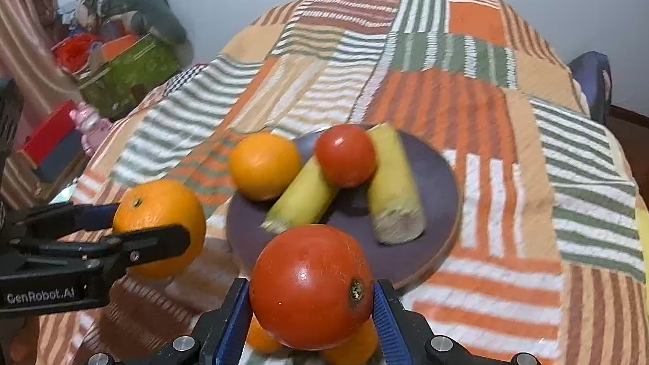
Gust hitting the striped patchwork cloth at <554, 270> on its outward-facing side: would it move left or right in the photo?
left
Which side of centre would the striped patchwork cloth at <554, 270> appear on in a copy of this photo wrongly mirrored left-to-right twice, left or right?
right
